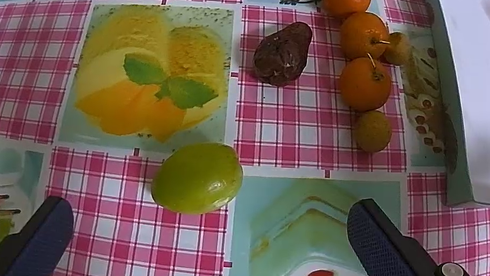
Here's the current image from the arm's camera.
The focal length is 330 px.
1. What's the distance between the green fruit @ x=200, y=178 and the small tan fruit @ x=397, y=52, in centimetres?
Approximately 16.1 centimetres.
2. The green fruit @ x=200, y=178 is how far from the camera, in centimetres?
Approximately 16.5 centimetres.
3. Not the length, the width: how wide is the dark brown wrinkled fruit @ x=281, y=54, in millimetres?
Approximately 32 millimetres.
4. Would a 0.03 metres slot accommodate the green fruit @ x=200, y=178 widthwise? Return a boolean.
False
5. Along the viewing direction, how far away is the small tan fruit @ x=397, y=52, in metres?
Approximately 0.204 metres.
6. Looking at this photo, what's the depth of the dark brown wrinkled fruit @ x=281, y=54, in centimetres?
Approximately 19.4 centimetres.
